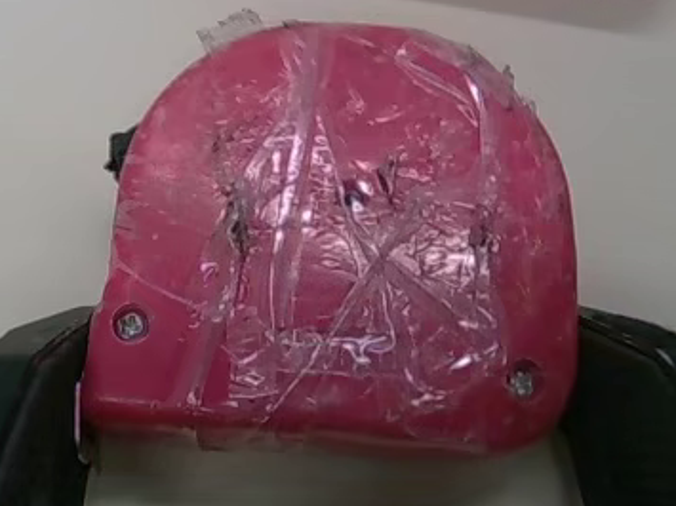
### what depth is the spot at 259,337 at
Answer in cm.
8.0cm.

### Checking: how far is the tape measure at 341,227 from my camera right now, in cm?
8.4cm.

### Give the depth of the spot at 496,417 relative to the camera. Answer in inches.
3.2in.

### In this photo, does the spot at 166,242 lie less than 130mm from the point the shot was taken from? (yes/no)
Yes.

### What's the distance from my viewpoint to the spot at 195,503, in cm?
9.0cm.

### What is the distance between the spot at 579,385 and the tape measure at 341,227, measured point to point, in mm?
35mm.

